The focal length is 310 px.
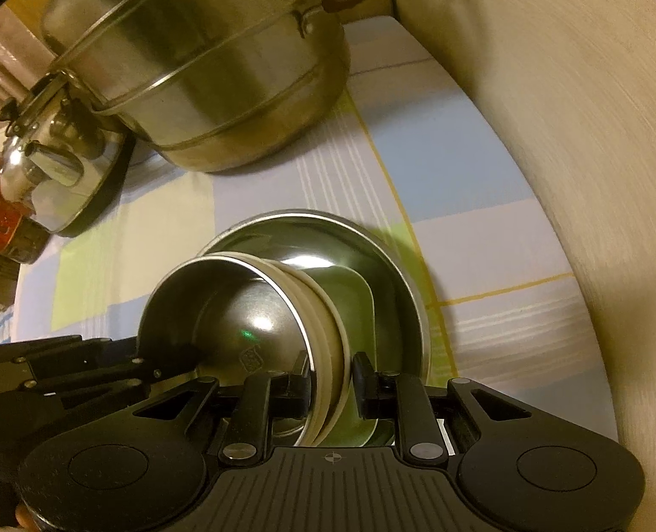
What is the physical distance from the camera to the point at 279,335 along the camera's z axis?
0.525ft

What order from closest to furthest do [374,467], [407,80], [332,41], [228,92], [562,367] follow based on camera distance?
[374,467]
[562,367]
[228,92]
[332,41]
[407,80]

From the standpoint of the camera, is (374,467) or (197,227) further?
(197,227)

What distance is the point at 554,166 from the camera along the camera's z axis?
200mm

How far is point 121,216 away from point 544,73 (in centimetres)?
49.5

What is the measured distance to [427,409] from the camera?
0.072 meters

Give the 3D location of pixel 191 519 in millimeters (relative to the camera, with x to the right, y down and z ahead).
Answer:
(-22, 40, 35)

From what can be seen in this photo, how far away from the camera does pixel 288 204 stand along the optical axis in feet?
0.966

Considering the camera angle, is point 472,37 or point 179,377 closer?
point 179,377

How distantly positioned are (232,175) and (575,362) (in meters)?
0.369

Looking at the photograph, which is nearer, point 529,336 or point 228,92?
point 529,336

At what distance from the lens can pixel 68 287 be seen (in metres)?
0.367

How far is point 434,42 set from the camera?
32.0 cm

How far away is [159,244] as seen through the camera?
327 millimetres

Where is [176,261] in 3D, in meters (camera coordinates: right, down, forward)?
(-0.160, -0.006, 0.310)

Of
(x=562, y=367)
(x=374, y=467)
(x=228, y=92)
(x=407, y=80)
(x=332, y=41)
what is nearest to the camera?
(x=374, y=467)

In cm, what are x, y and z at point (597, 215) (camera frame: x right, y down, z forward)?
(18.7, -3.9, 16.1)

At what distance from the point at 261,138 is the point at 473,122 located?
0.685 feet

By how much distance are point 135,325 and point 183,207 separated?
14.3cm

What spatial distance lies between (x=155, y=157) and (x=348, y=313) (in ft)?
1.218

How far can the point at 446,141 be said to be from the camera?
10.75 inches

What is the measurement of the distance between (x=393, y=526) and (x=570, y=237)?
26.0 cm

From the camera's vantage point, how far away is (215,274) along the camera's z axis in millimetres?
150
